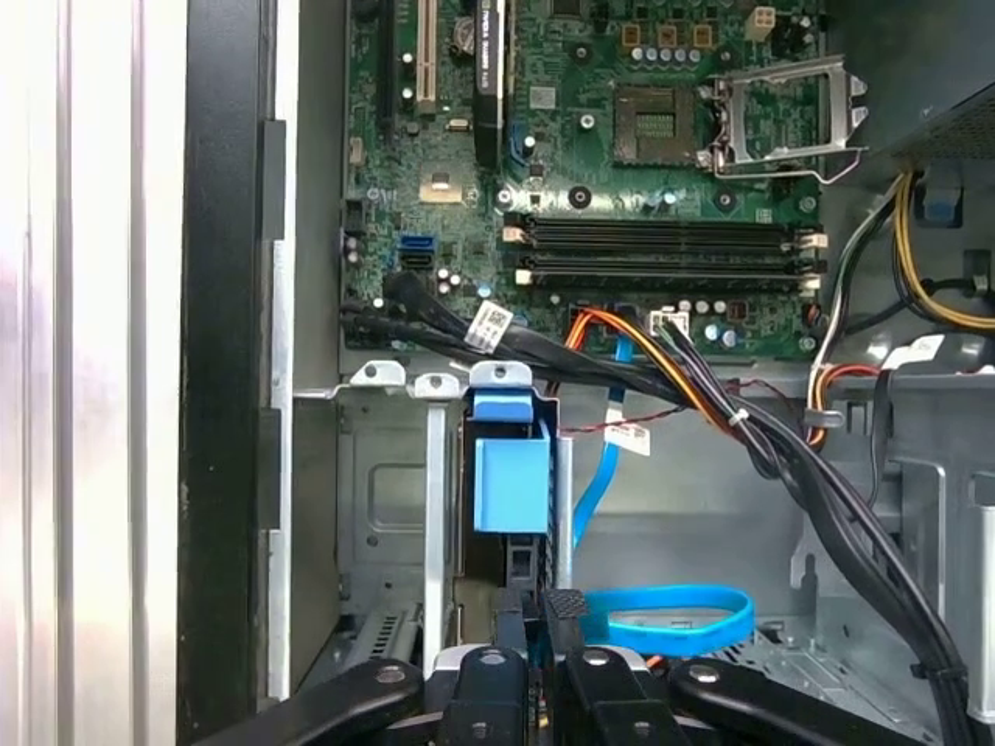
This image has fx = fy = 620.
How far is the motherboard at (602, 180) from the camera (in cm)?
31.8
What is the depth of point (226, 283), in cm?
15.6
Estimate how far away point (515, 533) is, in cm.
17.7
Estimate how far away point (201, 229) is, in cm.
15.5
